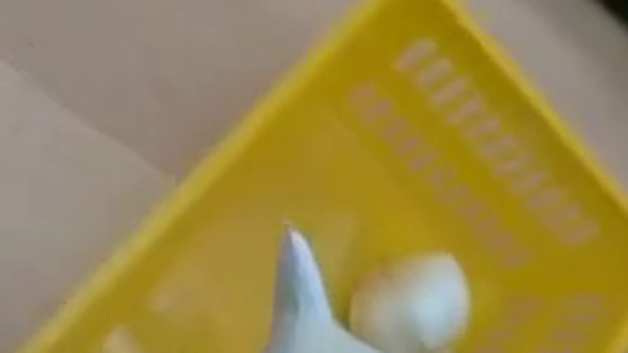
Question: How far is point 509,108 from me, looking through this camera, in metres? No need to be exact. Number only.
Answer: 0.22

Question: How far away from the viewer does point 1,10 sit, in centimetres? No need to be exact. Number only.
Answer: 22

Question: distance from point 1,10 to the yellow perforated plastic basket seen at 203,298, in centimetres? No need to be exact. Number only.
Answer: 10

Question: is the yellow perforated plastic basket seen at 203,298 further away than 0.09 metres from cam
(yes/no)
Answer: yes

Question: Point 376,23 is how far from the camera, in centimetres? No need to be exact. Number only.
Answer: 21

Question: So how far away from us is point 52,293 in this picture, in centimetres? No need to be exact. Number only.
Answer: 21

